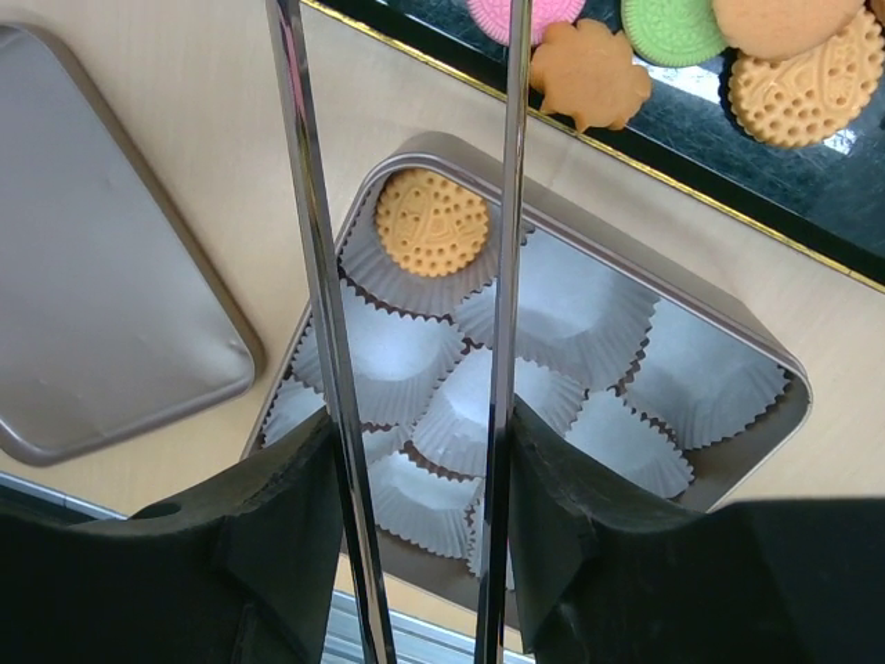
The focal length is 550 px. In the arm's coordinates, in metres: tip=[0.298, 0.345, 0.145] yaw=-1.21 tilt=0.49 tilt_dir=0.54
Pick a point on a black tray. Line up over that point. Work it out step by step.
Black tray: at (816, 197)
Where the gripper would land: (452, 300)
Error right in the picture: about 0.145 m
Error up in the picture: about 0.041 m
Picture right, in the arm's axes = (cos(yaw), sin(yaw)) = (cos(-1.21), sin(-1.21)) = (0.353, -0.936)
Picture up, in the arm's axes = (-sin(yaw), cos(yaw)) = (0.936, 0.353)
Move = error right * picture right + error up * picture up = 0.145 * (0.353, -0.936) + 0.041 * (0.936, 0.353) = (0.090, -0.121) m
Goal = tip + move = (0.298, 0.345) + (0.090, -0.121) = (0.388, 0.224) m
Length of the move = sqrt(0.090^2 + (-0.121)^2) = 0.151 m
Lined up before moving (within 0.02 m)? 0.151 >= 0.02, so no
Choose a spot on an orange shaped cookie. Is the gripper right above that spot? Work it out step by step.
Orange shaped cookie: at (585, 72)
Where the gripper would land: (452, 300)
Error right in the picture: about 0.047 m
Error up in the picture: about 0.086 m
Picture right, in the arm's axes = (cos(yaw), sin(yaw)) = (cos(-1.21), sin(-1.21)) = (0.353, -0.936)
Picture up, in the arm's axes = (-sin(yaw), cos(yaw)) = (0.936, 0.353)
Move = error right * picture right + error up * picture up = 0.047 * (0.353, -0.936) + 0.086 * (0.936, 0.353) = (0.097, -0.014) m
Goal = tip + move = (0.298, 0.345) + (0.097, -0.014) = (0.395, 0.331) m
Length of the move = sqrt(0.097^2 + (-0.014)^2) = 0.098 m
Lined up (within 0.02 m)? 0.098 >= 0.02, so no
